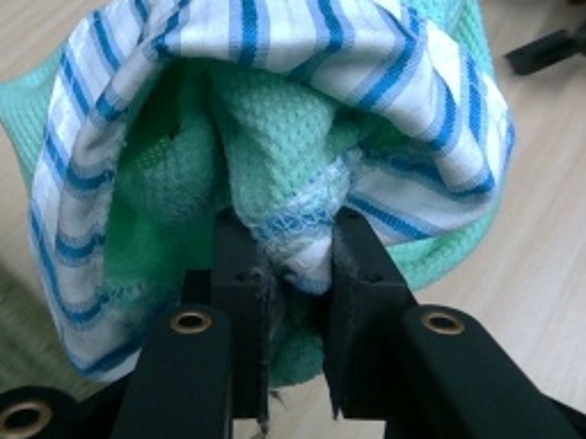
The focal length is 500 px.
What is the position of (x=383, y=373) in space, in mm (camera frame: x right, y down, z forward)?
(14, 25, 82)

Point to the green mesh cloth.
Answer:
(268, 138)

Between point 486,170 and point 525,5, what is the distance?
1.294ft

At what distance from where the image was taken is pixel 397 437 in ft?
0.259

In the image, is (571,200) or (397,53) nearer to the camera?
(397,53)

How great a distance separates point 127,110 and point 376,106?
40 mm

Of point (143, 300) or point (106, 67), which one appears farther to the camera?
point (143, 300)

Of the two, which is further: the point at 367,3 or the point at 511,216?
the point at 511,216

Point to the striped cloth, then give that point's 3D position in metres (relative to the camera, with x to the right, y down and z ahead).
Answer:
[262,8], at (-0.005, -0.032, 0.075)

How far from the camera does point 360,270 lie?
0.081m

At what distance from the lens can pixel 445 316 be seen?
7.6 cm

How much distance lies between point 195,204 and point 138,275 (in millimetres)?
23

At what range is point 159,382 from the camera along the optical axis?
5.8 cm

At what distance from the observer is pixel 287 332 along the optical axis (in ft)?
0.364

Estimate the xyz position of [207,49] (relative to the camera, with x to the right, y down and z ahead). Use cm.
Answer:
(-1.3, -2.5, 7.1)

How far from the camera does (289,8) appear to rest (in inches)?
2.99

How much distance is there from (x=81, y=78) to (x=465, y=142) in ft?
0.223

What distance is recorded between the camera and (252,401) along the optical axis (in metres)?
0.082

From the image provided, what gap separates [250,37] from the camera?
0.071 metres
